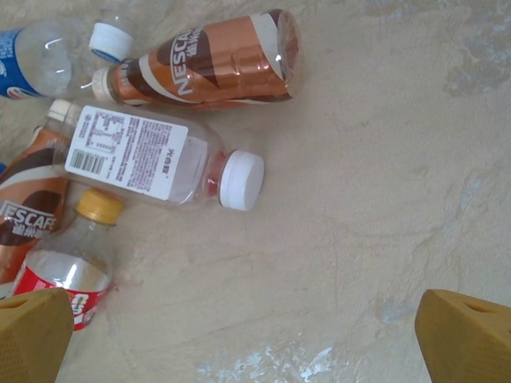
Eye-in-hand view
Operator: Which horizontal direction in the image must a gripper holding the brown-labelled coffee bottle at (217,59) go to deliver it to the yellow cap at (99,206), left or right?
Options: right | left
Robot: left
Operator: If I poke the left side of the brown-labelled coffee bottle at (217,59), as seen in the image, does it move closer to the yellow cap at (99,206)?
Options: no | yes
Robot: no
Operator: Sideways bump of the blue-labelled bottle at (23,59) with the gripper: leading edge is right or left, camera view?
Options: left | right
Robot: left
